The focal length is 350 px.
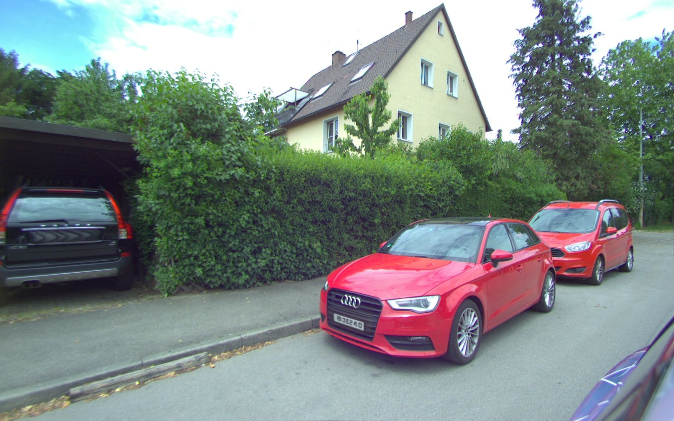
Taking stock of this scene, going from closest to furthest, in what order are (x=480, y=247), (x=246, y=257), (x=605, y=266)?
1. (x=480, y=247)
2. (x=246, y=257)
3. (x=605, y=266)

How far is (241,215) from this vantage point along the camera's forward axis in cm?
563

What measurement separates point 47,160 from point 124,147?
7.93 ft

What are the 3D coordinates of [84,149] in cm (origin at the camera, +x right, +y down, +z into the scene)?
(-441, -97, 620)

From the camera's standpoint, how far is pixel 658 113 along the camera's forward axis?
25.5 metres

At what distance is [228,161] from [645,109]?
35.0m

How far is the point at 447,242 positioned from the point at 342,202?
237 centimetres

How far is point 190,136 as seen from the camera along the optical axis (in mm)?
5308

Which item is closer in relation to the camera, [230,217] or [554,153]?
[230,217]

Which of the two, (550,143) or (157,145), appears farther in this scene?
(550,143)

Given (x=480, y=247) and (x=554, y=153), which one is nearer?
(x=480, y=247)

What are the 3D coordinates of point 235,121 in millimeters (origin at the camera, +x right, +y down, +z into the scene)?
(-1610, -1363, 5806)

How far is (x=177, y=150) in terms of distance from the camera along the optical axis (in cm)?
529

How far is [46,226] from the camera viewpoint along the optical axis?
15.7ft

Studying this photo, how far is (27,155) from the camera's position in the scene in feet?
20.5

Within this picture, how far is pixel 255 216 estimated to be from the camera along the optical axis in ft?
19.5

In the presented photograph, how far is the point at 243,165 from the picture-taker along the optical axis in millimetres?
5697

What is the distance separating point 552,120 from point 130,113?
17670 mm

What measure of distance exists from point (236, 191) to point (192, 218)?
2.61ft

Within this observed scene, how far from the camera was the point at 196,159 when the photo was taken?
17.3ft

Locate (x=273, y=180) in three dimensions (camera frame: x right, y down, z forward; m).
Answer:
(-0.99, -0.43, 5.90)

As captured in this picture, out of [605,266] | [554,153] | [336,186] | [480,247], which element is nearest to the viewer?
[480,247]

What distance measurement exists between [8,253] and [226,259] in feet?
9.18
